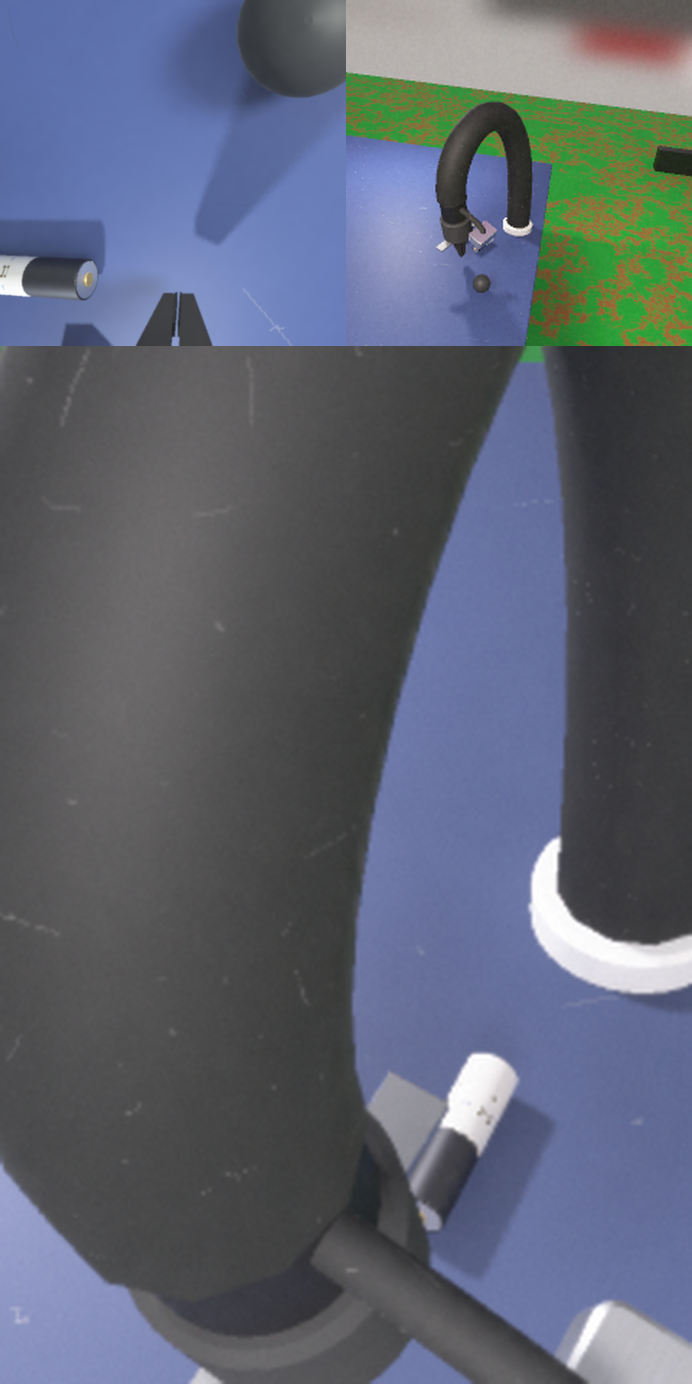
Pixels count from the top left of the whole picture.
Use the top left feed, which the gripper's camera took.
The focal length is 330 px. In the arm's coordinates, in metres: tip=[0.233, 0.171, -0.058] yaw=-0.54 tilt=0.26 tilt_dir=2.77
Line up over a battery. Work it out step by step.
Battery: pixel (34, 277)
Going straight down, the gripper lands at: (189, 274)
Error right in the picture ≈ -0.080 m
Error up in the picture ≈ -0.003 m
Picture right, in the arm's axes = (cos(yaw), sin(yaw)) = (cos(-0.54), sin(-0.54)) = (0.858, -0.514)
Picture up, in the arm's axes = (-sin(yaw), cos(yaw)) = (0.514, 0.858)
Move = error right × picture right + error up × picture up = -0.080 × (0.858, -0.514) + (-0.003) × (0.514, 0.858) = (-0.070, 0.039) m
Goal = tip + move = (0.233, 0.171) + (-0.070, 0.039) = (0.163, 0.210) m
Length of the move = √((-0.070)² + 0.039²) = 0.080 m
Lined up already (within 0.02 m)? 0.080 ≥ 0.02, so no
